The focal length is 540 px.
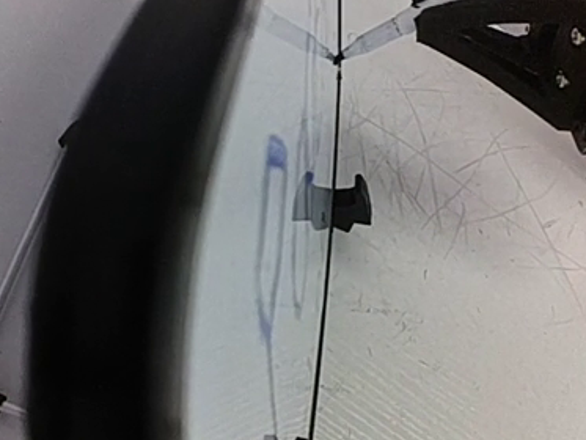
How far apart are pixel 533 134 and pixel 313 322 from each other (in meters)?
0.334

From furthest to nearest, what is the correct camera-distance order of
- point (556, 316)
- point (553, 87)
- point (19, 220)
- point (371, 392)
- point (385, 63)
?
point (385, 63)
point (556, 316)
point (371, 392)
point (19, 220)
point (553, 87)

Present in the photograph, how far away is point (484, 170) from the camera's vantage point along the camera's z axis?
40.6cm

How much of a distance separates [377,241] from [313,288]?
0.060 metres

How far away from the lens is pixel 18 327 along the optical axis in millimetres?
204

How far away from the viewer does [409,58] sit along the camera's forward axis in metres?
0.450

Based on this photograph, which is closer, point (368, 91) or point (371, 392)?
point (371, 392)

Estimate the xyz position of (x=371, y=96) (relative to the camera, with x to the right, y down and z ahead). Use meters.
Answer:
(0.059, -0.092, 0.392)

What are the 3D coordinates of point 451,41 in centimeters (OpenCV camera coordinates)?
(6.5, -7.2, 20.3)

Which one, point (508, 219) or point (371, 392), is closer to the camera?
point (371, 392)

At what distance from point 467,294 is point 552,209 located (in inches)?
6.15

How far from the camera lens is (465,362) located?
29.4 cm

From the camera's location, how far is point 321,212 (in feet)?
0.996

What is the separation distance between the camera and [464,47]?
203 mm

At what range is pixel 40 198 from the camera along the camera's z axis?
0.239 m

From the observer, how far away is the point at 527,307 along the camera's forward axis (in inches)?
13.44

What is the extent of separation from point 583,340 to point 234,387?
0.895 feet

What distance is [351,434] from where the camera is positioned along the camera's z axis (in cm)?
24.2

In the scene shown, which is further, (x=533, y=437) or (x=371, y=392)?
(x=533, y=437)

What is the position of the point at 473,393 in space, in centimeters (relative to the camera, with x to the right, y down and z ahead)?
(10.4, 9.9, 28.4)

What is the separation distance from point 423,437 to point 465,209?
172 millimetres

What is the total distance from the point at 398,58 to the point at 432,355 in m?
0.266

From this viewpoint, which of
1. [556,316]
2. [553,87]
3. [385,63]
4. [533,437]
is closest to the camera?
[553,87]
